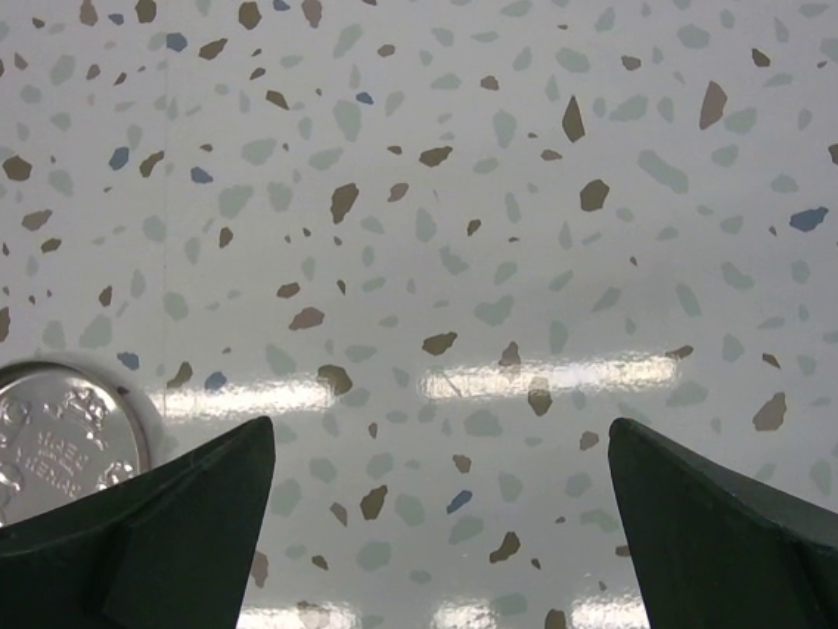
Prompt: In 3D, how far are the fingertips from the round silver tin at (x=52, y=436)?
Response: 29.8 centimetres.

